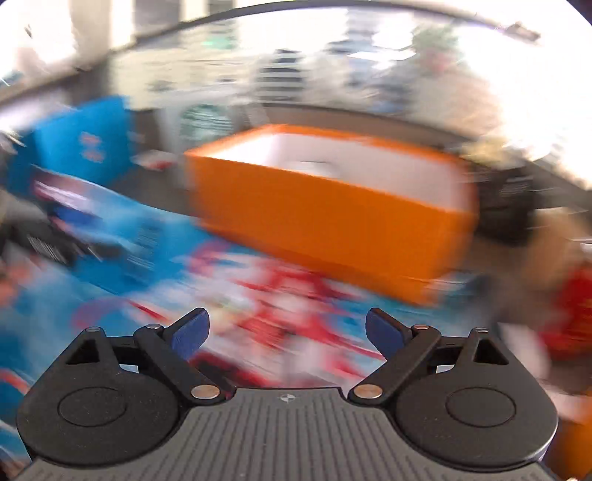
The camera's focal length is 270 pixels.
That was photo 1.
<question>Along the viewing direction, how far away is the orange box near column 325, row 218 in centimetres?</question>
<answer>Approx. 25.2 centimeters</answer>
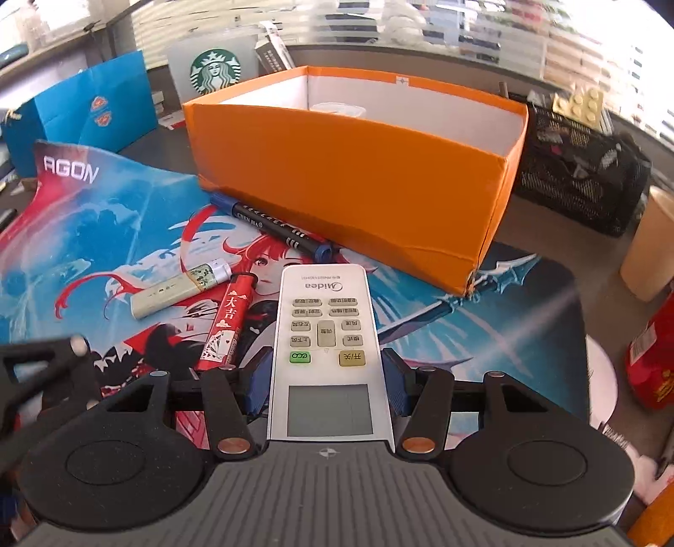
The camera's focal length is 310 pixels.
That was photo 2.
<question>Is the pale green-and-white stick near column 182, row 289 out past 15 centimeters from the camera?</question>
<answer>Yes</answer>
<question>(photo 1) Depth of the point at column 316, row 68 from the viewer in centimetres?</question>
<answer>Approx. 45.0 centimeters</answer>
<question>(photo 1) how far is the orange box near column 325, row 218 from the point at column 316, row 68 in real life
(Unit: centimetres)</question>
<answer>Approx. 37.3 centimeters</answer>
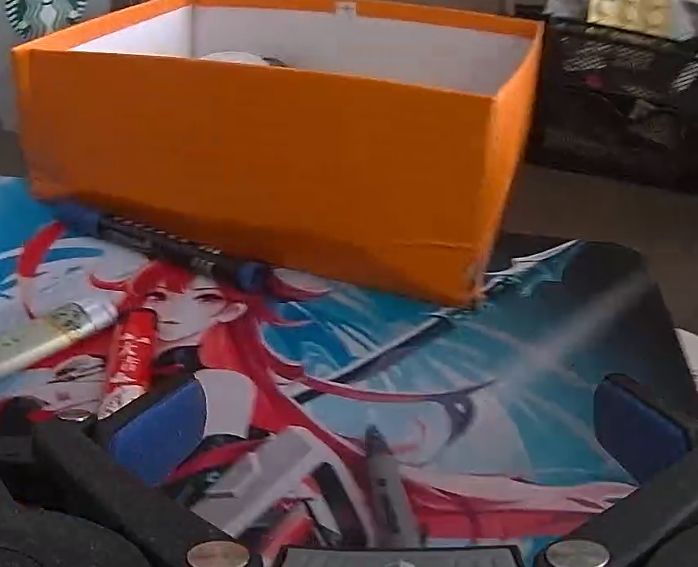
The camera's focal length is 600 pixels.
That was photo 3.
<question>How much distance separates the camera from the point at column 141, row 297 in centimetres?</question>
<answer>Approx. 29.4 centimeters</answer>
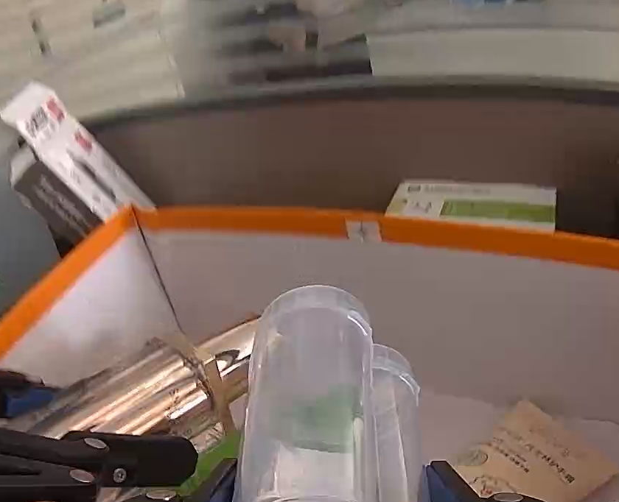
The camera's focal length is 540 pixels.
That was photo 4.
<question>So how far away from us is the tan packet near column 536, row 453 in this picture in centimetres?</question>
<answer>Approx. 21.3 centimeters</answer>
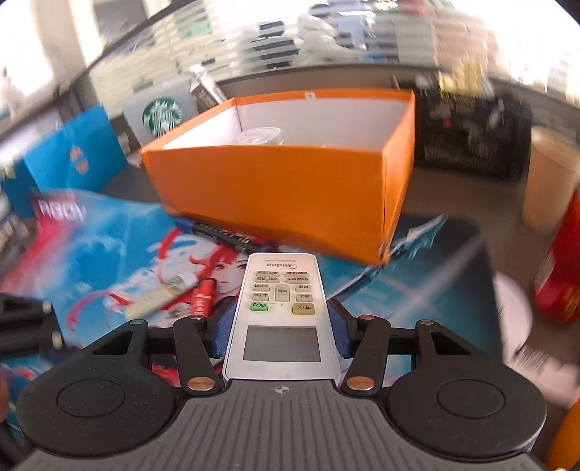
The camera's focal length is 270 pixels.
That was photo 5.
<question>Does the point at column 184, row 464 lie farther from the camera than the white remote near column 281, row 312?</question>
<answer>No</answer>
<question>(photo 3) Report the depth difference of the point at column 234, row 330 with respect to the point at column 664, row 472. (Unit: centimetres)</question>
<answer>Approx. 20.6 centimeters</answer>
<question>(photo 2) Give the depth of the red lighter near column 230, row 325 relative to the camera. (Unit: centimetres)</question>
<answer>Approx. 18.8 centimeters</answer>
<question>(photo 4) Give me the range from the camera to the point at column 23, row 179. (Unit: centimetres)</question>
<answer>Approx. 30.7 centimeters</answer>
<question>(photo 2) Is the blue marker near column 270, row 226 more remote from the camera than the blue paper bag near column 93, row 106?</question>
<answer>No</answer>
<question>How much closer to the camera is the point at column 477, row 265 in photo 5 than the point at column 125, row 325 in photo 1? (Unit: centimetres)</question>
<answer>3.2 centimeters</answer>
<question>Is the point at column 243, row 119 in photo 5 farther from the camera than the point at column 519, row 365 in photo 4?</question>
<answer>Yes</answer>
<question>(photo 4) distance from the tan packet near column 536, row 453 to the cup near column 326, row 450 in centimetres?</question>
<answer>Approx. 14.3 centimeters</answer>
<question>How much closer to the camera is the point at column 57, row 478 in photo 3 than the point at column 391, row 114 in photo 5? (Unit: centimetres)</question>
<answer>22.5 centimeters</answer>
